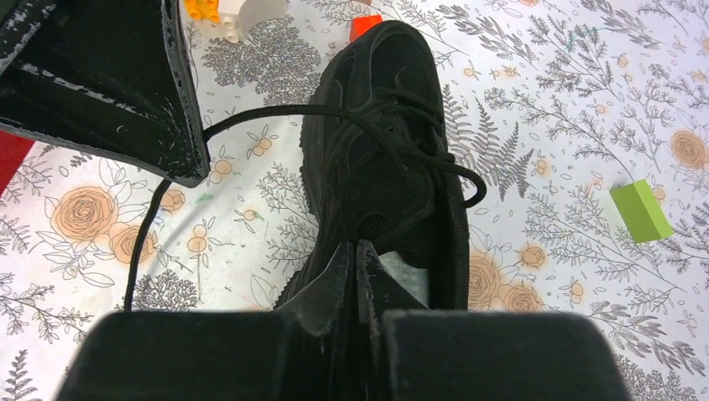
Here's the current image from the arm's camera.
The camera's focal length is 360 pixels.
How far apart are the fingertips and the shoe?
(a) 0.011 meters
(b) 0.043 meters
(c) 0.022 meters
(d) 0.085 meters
b
